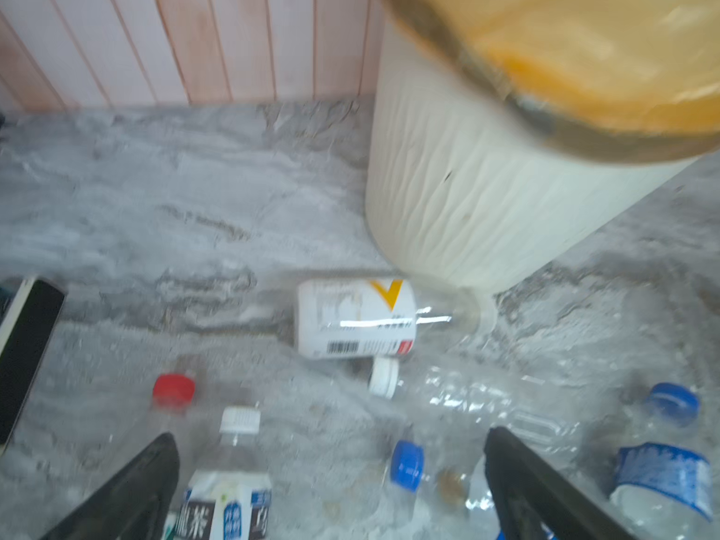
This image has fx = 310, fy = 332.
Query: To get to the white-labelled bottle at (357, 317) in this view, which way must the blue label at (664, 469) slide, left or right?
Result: left
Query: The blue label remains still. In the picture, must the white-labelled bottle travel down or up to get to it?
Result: down
